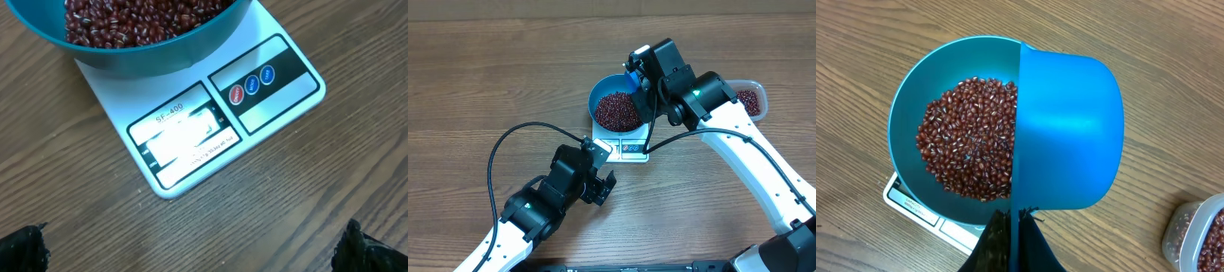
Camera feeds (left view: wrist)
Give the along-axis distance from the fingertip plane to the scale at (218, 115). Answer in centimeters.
~14.2 centimeters
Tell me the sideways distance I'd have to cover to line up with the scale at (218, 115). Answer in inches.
0.7 inches to the right
